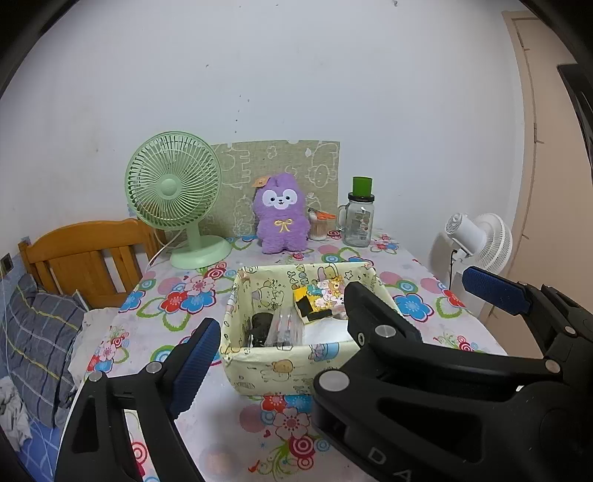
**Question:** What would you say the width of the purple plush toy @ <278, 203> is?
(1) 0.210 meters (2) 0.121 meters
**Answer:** 2

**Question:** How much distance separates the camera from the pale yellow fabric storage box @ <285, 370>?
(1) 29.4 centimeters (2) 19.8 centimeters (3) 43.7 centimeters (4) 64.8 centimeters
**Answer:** 2

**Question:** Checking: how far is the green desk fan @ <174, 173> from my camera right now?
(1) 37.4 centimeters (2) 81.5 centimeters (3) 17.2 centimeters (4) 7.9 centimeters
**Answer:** 1

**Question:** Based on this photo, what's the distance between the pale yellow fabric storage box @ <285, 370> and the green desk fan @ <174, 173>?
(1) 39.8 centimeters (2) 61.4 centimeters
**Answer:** 1

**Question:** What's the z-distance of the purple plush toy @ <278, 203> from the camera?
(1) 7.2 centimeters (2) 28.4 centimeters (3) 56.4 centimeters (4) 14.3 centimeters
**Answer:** 3

